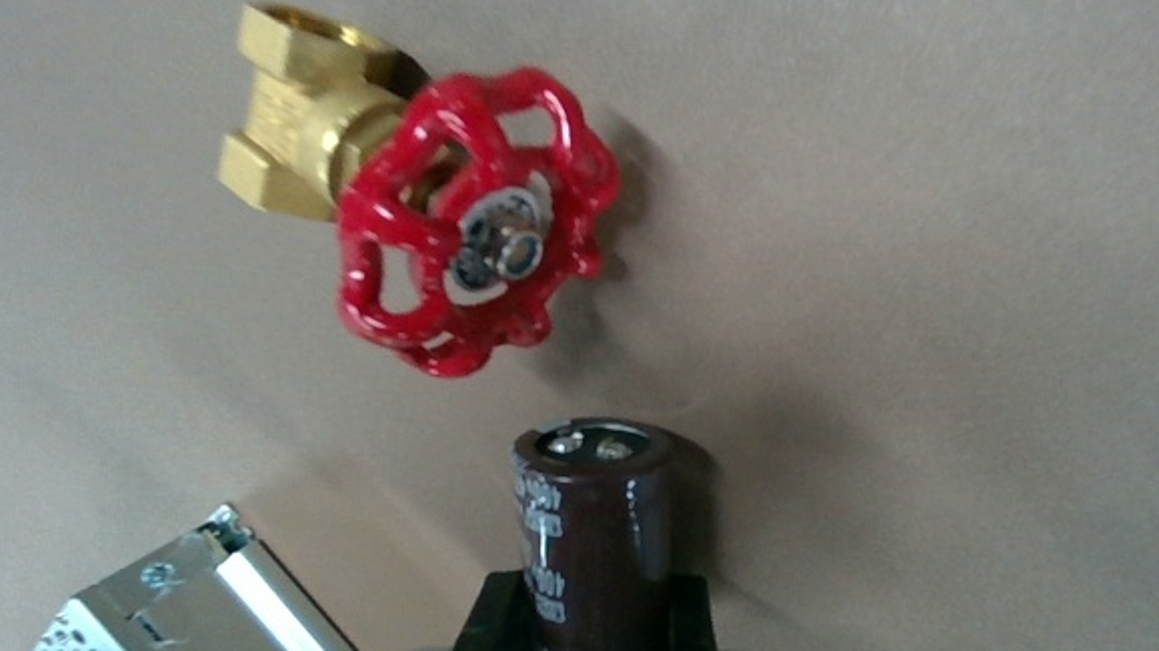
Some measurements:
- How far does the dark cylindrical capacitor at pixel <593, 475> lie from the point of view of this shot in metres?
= 0.133
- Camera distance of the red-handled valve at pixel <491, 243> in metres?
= 0.120
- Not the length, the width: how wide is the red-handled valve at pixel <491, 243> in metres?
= 0.047
